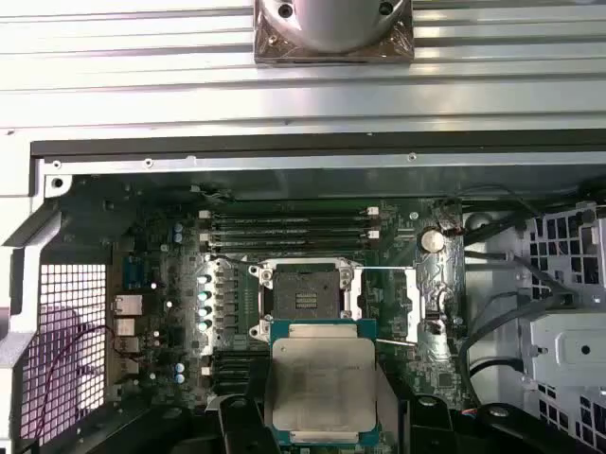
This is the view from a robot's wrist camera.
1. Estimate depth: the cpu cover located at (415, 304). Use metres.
It's about 0.288m away.
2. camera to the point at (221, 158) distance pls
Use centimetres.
It's 19.6cm away.
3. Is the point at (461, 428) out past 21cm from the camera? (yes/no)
No.
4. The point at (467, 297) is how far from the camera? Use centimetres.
34.6cm or so.
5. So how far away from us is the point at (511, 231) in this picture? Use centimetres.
The camera is 35.5cm from the point at (511, 231).
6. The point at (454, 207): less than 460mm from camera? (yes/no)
Yes.
